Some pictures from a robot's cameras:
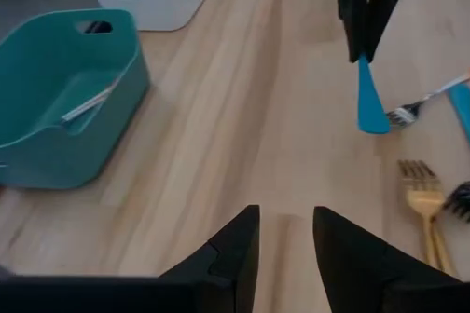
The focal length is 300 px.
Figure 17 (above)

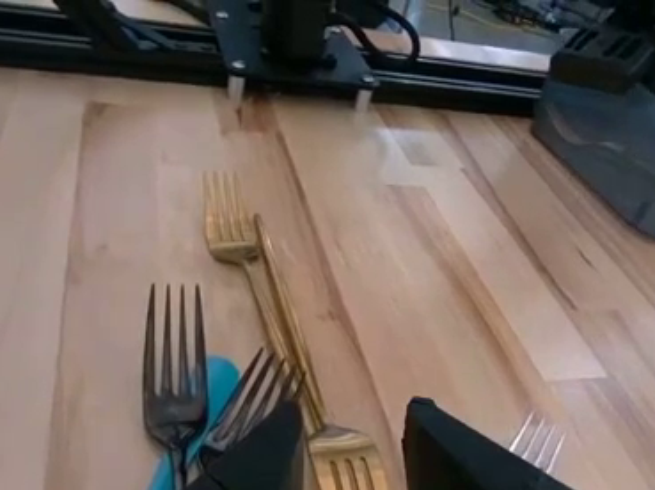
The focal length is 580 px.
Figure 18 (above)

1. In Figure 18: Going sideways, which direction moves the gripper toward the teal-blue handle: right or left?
left
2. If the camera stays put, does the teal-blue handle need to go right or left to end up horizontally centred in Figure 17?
left
